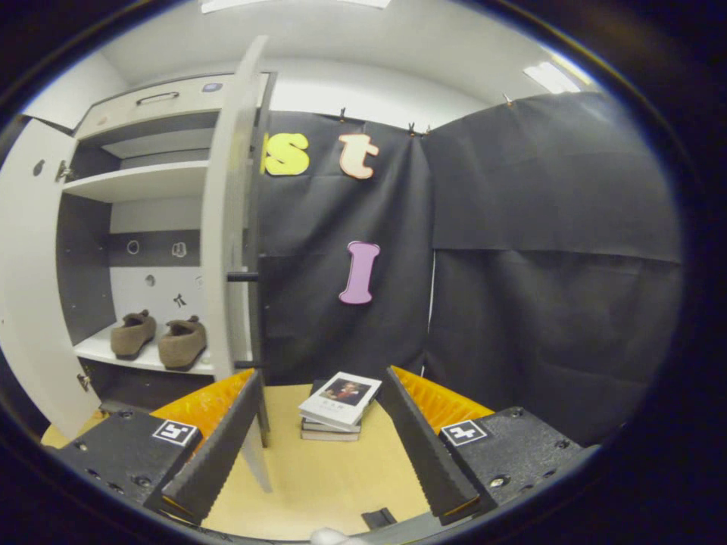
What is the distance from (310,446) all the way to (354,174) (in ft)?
3.845

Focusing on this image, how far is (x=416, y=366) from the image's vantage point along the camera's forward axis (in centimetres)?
116.3

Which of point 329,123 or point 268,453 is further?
point 329,123

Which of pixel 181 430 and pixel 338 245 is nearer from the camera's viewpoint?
pixel 181 430

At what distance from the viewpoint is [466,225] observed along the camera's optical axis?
0.920 meters

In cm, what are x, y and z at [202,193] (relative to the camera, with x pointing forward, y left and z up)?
(53.2, 43.6, 26.0)

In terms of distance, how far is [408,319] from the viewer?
1.115 metres

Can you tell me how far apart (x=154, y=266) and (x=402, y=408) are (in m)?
0.762

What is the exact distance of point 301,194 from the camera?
0.946m

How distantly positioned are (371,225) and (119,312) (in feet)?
3.463

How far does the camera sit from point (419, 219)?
42.48 inches

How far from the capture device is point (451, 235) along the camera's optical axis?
39.21 inches

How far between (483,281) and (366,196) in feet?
2.103

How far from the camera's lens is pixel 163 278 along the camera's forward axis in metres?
0.535

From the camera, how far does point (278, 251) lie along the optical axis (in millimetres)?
909

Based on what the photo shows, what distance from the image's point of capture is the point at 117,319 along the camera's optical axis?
451mm

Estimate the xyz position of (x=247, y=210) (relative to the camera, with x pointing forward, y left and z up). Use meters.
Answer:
(0.373, 0.197, 0.124)

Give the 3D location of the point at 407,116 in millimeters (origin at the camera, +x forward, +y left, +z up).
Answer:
(1147, -320, 1053)

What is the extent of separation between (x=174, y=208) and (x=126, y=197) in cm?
17.0

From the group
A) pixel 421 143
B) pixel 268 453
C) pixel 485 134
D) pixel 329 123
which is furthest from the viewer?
pixel 421 143

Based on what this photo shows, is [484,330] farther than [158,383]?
Yes

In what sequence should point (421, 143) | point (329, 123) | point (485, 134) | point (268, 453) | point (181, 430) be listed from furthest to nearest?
point (421, 143) → point (329, 123) → point (485, 134) → point (268, 453) → point (181, 430)

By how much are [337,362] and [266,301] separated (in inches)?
17.86
